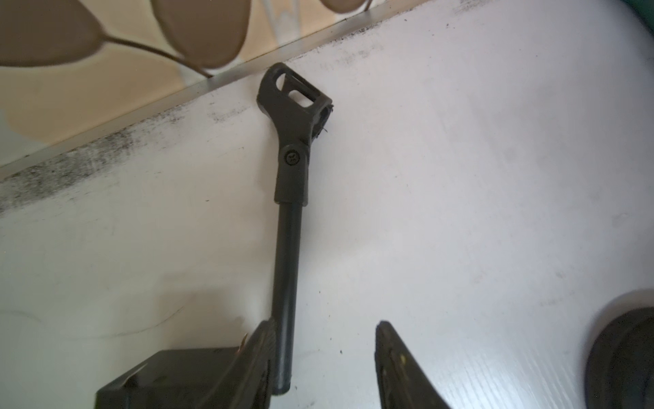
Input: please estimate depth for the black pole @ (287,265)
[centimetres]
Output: The depth is 15 centimetres.
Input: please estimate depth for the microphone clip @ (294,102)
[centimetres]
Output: The depth is 16 centimetres.
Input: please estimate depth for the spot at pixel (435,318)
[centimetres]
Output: The depth is 16 centimetres.
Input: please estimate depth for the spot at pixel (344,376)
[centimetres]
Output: The depth is 15 centimetres.
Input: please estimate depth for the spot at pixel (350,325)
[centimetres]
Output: The depth is 16 centimetres.
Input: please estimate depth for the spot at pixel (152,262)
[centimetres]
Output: The depth is 17 centimetres.
